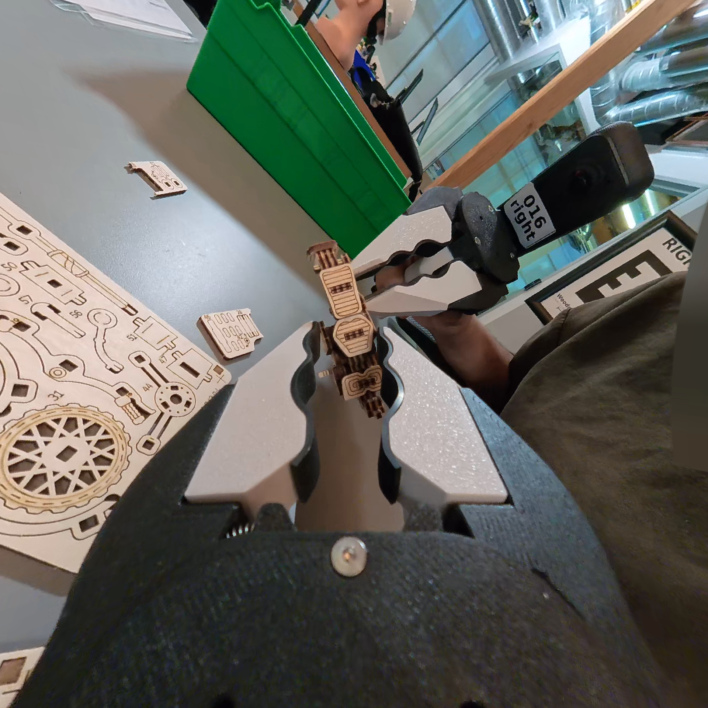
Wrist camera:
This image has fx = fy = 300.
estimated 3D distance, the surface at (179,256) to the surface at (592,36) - 434.6cm
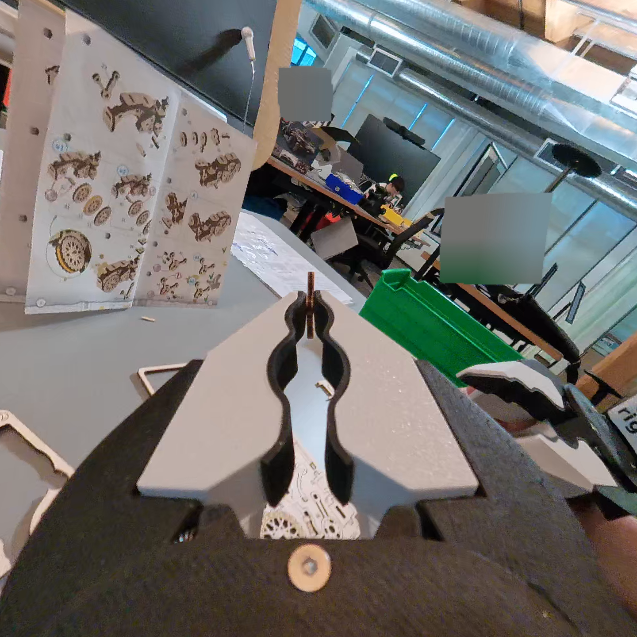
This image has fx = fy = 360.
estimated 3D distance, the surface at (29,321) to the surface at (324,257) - 312.6cm
